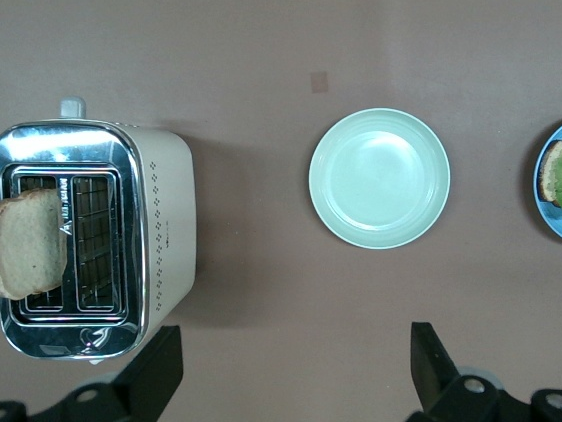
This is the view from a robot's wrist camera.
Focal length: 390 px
Operator: closer to camera: the toaster at (121, 177) or the plate at (378, 171)?
[A] the toaster
[B] the plate
Robot: A
